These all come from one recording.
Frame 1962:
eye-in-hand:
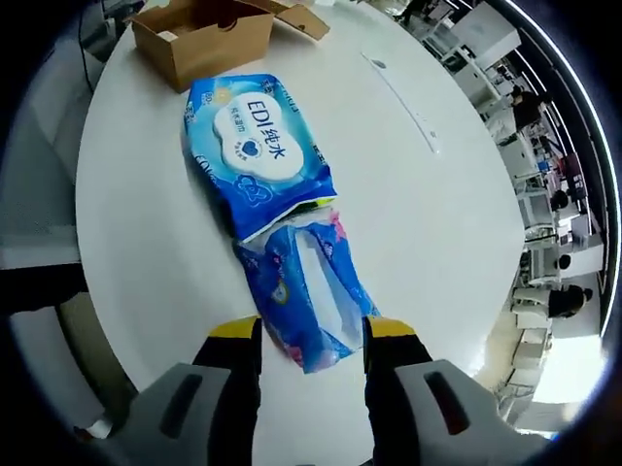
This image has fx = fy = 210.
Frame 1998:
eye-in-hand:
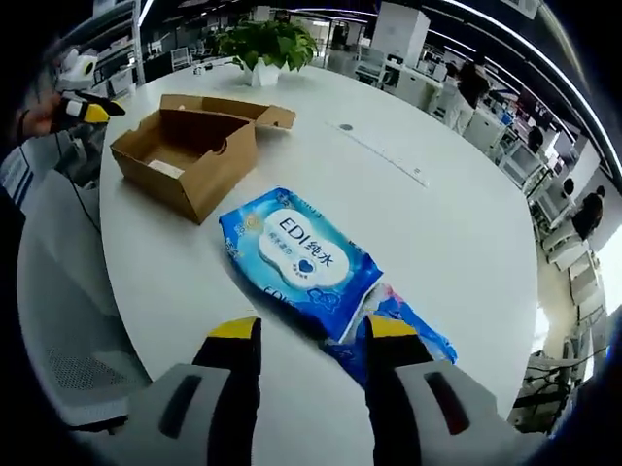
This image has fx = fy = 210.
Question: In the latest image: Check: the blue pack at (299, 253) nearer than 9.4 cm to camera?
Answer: nope

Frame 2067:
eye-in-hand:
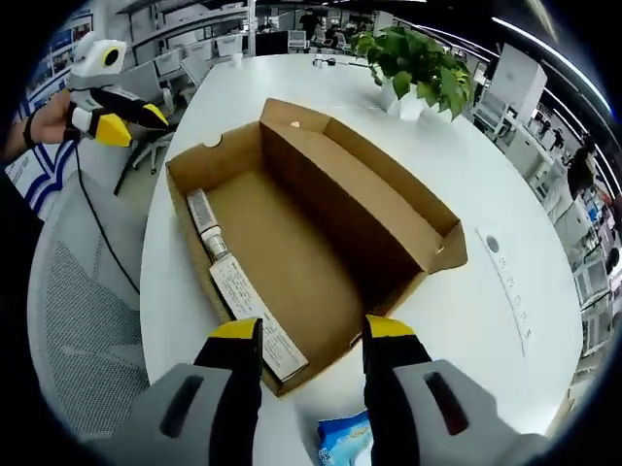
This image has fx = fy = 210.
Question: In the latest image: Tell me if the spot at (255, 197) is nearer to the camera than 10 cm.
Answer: nope

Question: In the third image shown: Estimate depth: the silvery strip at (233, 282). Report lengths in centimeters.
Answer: approx. 16.4 cm

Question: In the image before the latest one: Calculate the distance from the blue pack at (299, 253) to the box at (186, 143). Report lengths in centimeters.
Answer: approx. 38.1 cm

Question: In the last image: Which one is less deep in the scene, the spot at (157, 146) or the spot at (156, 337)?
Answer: the spot at (156, 337)

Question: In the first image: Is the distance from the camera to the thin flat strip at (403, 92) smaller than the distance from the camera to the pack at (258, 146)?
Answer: nope

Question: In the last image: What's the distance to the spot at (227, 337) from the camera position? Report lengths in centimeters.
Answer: approx. 8.1 cm

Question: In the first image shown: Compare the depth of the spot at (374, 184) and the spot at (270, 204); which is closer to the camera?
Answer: the spot at (270, 204)

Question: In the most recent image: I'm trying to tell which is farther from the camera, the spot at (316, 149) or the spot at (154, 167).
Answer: the spot at (154, 167)

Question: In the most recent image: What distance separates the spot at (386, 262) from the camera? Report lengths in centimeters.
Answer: approx. 19.2 cm

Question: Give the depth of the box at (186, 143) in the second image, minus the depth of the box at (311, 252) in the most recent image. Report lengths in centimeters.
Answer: 11.7 cm

